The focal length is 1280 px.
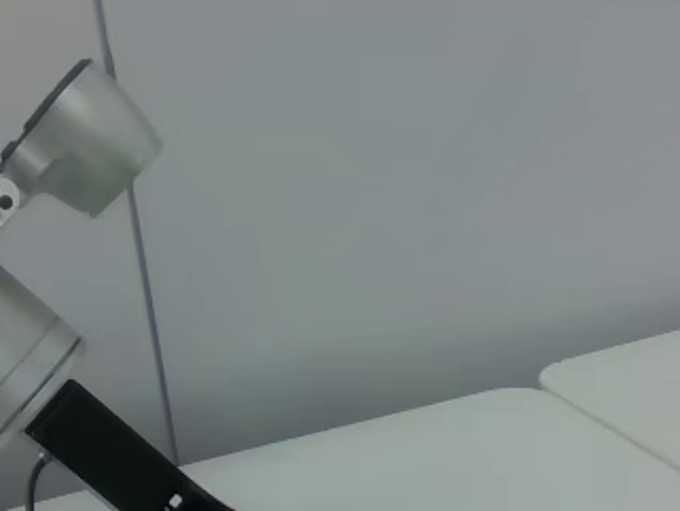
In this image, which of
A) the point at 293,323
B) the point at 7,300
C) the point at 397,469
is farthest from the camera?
the point at 293,323

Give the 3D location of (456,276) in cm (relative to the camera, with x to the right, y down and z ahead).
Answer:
(7.5, 1.4, 82.6)

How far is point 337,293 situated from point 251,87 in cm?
14.1

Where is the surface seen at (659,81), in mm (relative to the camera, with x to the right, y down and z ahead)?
(200, -108, 824)

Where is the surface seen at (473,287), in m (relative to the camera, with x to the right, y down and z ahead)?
(0.086, 0.021, 0.831)

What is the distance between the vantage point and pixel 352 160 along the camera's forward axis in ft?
2.57

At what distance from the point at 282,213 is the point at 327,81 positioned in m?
0.08

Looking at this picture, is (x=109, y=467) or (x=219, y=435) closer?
(x=109, y=467)

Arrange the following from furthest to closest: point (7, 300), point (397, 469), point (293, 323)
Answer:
point (293, 323) > point (397, 469) > point (7, 300)

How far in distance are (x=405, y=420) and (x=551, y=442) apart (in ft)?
0.30

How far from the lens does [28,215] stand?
2.439 ft

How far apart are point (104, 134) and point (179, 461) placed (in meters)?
0.41

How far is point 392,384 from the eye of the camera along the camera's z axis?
83.5 centimetres

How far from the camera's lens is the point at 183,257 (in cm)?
77.3

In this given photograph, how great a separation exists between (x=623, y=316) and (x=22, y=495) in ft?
1.35

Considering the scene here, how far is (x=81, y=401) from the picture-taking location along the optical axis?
44.8 cm

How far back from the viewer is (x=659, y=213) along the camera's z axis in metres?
0.85

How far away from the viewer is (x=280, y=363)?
31.85 inches

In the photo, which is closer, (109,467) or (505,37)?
(109,467)

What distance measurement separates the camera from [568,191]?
0.83 metres

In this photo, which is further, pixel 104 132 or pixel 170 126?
pixel 170 126

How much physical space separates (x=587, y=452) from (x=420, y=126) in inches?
8.94

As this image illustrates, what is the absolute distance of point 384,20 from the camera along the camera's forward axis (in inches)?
30.10
